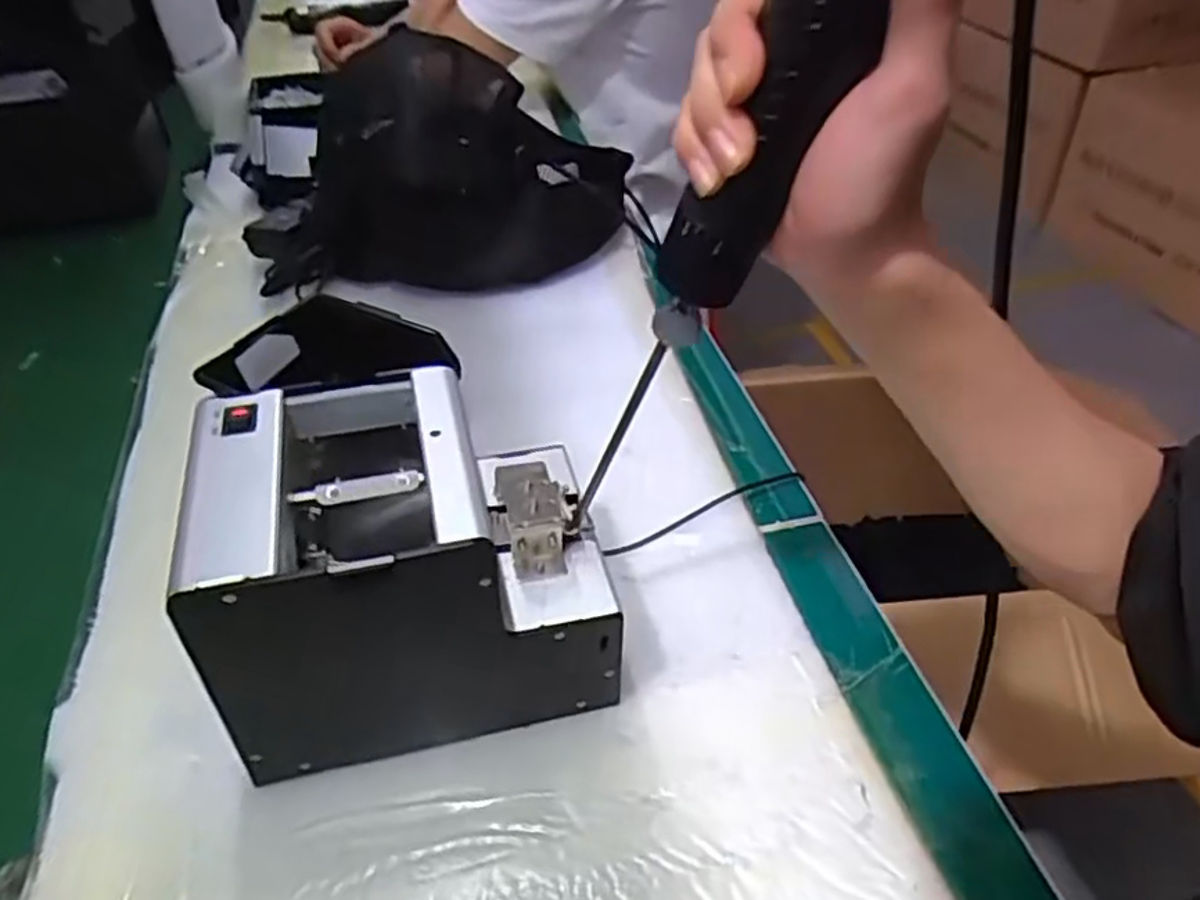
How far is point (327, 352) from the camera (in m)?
0.577
